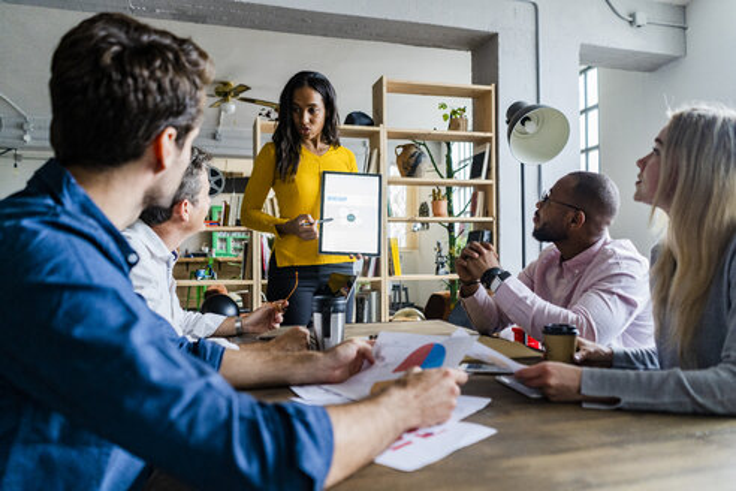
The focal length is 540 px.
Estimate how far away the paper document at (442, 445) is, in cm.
76.6
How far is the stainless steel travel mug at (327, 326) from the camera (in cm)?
137.6
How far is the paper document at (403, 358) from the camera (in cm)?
109.3
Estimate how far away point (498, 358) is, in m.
1.20
